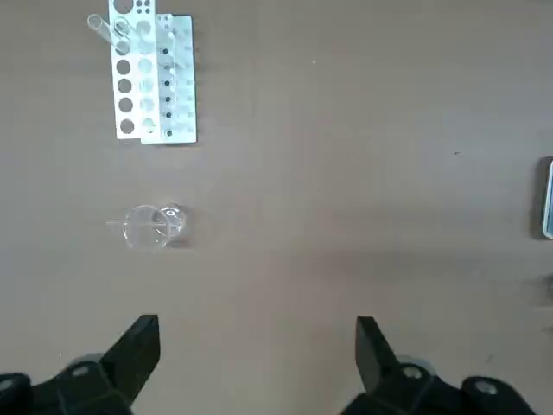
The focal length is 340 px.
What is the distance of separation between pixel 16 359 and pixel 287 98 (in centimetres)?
73.9

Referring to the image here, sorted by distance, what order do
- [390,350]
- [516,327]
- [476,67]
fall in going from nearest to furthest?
[390,350] < [476,67] < [516,327]

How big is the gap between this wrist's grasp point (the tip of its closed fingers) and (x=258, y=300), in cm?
49.7

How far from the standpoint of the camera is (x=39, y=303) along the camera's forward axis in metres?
0.656

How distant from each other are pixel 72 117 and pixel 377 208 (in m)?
0.587

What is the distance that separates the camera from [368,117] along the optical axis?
596 millimetres

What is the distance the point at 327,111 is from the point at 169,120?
283 millimetres

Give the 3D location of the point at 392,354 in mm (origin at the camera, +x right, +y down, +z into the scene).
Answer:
(38, 47, 109)

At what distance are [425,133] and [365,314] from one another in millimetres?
350

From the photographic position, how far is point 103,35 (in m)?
0.451

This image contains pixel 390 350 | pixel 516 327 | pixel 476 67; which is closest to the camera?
pixel 390 350

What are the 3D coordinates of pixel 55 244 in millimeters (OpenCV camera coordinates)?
(-429, 62, 642)

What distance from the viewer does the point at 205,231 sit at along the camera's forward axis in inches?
24.73

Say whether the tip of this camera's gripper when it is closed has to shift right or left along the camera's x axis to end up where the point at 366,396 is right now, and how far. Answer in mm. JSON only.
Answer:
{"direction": "right", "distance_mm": 29}

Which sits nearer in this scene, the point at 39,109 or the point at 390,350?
the point at 390,350

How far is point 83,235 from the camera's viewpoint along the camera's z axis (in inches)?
25.13

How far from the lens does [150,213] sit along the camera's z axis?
24.75 inches

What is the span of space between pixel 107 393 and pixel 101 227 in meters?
0.629

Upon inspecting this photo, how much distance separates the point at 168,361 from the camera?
65.8 centimetres

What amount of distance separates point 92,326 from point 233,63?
0.572 metres

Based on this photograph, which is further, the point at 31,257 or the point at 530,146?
the point at 31,257

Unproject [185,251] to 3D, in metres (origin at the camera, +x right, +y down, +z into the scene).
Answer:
(-0.175, 0.073, 0.634)

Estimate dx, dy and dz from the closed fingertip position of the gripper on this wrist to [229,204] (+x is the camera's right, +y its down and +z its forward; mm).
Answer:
(-81, -65, 465)

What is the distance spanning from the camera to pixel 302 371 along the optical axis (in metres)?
0.650

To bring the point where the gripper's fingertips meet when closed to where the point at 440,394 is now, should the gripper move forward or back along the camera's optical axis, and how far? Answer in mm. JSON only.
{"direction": "back", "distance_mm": 64}

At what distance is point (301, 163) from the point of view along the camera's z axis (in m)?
0.609

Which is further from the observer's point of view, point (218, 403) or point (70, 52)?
point (218, 403)
